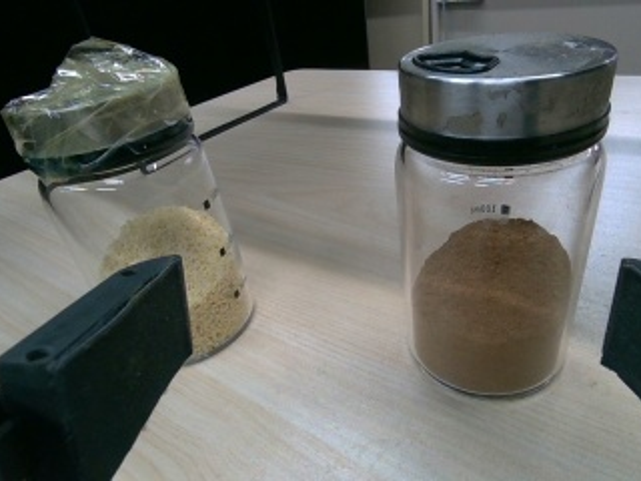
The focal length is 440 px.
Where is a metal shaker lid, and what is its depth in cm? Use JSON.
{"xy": [505, 93], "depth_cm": 9.6}
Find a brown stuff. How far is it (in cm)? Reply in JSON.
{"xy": [491, 287], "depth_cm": 12.5}
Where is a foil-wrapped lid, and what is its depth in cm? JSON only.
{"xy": [115, 99], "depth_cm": 13.0}
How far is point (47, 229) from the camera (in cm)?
30.7
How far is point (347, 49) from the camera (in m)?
1.334
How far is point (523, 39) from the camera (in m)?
0.121
